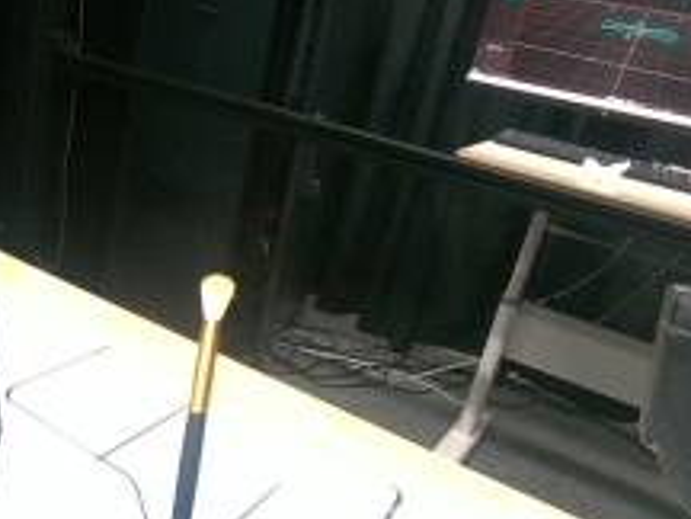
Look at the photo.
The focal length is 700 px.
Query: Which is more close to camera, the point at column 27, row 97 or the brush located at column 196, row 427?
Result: It looks like the brush located at column 196, row 427 is nearer.
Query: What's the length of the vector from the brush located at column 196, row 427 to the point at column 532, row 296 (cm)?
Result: 179.2 centimetres or so.
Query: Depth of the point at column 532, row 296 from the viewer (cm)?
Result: 195.7 centimetres.
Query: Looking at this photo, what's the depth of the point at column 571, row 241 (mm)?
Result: Looks like 1847 millimetres.
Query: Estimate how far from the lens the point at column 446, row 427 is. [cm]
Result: Around 189.4 centimetres.
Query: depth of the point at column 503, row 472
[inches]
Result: Depth: 68.5 inches.
